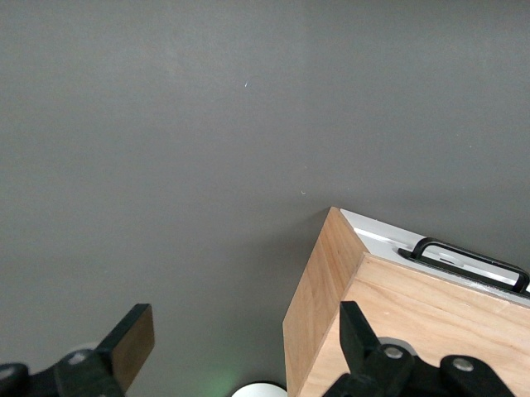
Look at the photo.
**Question:** How much more must the gripper move forward for its fingers to be level with the black bar handle?
**Answer:** Something like 264mm.

**Question:** Where does the black bar handle sit laterally compared with the fingertips?
**Answer:** I'd say 332mm to the right.

